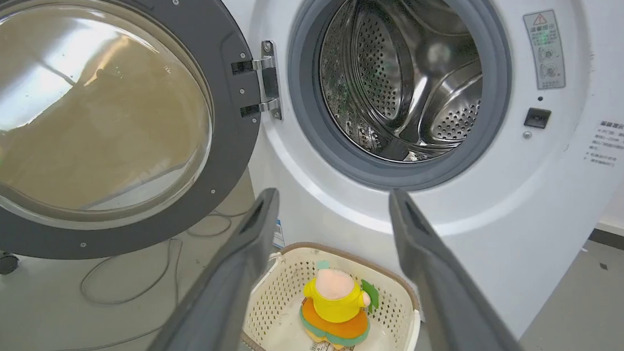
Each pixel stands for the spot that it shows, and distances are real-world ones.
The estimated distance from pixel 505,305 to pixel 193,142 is 56.4 centimetres.
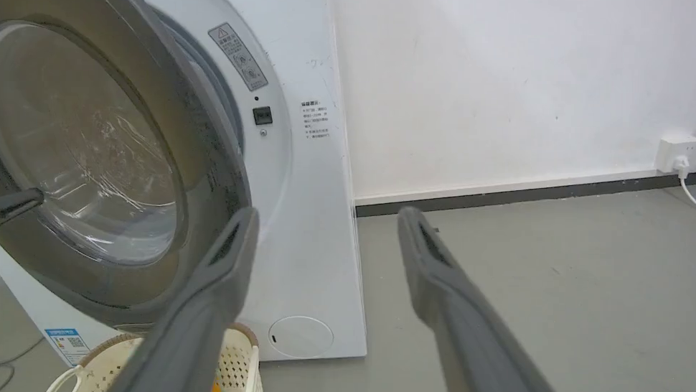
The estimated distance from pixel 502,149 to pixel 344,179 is 70.8 centimetres.
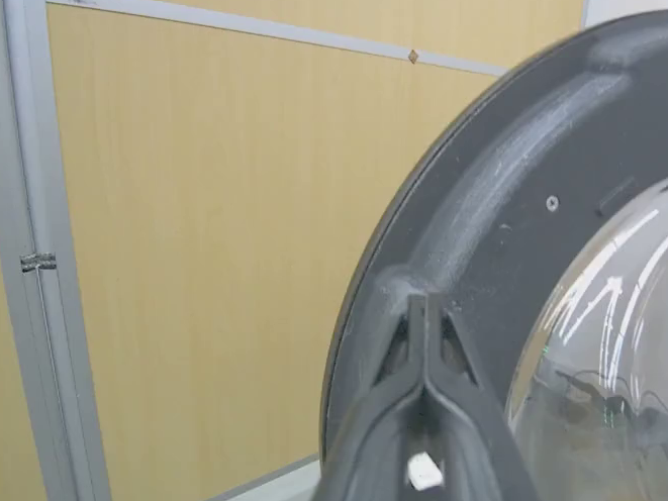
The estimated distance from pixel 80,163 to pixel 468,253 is 54.5 centimetres.
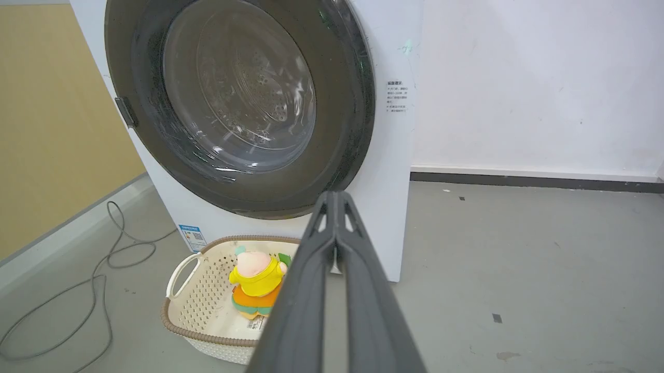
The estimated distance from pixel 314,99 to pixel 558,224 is 86.5 centimetres.
